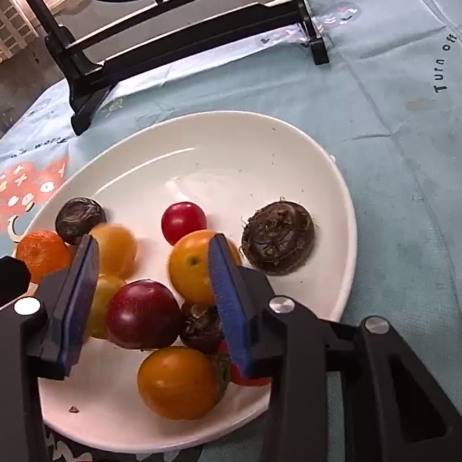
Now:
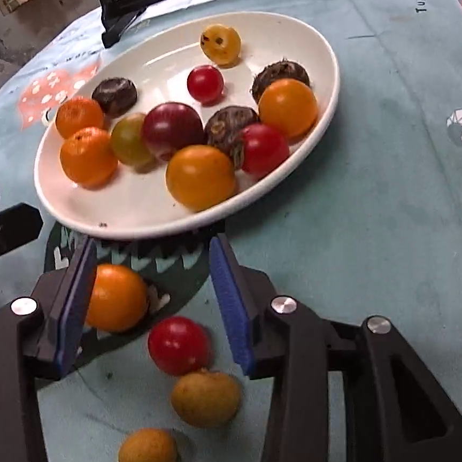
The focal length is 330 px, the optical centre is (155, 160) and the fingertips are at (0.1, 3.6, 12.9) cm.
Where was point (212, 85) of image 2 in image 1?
[192, 227]
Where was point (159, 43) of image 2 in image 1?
[130, 149]
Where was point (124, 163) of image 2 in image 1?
[92, 332]
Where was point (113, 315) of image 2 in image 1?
out of view
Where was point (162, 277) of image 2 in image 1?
out of view
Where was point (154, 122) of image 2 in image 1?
[120, 311]
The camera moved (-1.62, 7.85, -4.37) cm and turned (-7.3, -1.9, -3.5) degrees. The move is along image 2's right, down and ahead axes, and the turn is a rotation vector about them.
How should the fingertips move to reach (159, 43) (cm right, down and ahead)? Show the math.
In image 1: (130, 149)
Lens distortion: too large to triangulate
Depth by eye ≈ 34.3 cm
Right of the camera ≈ 0.3 cm
Down from the camera ≈ -12.7 cm
From the fingertips = (right, down, depth) − fingertips = (0.3, -12.7, 34.3) − (0.1, 3.6, 12.9) = (0.2, -16.3, 21.4) cm
Is that point where the fingertips would close? no
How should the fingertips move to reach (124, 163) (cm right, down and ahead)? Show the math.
In image 1: (92, 332)
Lens distortion: too large to triangulate
Depth by eye ≈ 23.9 cm
Right of the camera = (x − centre x) × depth ÷ focal length = (124 − 155) × 23.9 ÷ 330 = -2.2 cm
Down from the camera = (y − centre y) × depth ÷ focal length = (163 − 160) × 23.9 ÷ 330 = 0.2 cm
From the fingertips = (right, down, depth) − fingertips = (-2.2, 0.2, 23.9) − (0.1, 3.6, 12.9) = (-2.3, -3.4, 11.0) cm
Is that point where the fingertips would close? no
